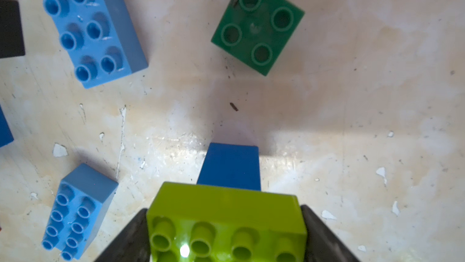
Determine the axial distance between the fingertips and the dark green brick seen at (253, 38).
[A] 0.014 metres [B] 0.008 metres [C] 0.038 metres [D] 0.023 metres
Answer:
[C]
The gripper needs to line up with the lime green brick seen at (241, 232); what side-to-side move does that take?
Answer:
right by 0.006 metres
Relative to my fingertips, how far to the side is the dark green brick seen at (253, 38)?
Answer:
right by 0.013 metres
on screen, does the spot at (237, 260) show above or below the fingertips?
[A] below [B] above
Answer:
[A]
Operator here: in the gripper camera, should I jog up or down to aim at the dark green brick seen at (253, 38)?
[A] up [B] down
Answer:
[A]
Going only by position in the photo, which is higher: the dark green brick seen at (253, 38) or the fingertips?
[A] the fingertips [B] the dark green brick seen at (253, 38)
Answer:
[B]
